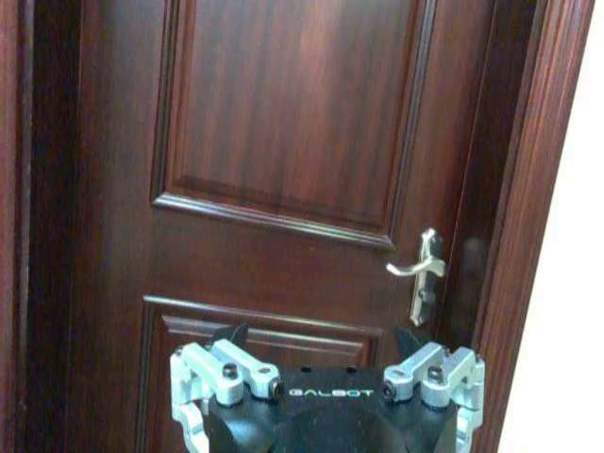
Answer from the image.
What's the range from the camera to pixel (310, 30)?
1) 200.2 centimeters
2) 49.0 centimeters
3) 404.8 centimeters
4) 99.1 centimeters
2

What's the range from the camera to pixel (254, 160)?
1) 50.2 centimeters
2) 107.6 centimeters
1

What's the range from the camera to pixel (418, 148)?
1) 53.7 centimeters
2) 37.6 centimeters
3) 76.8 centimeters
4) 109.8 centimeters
1

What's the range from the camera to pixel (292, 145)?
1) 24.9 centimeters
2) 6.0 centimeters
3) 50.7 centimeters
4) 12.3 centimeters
3

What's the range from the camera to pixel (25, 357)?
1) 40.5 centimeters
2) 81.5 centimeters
1

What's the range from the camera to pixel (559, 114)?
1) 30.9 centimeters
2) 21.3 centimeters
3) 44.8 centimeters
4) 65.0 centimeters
3

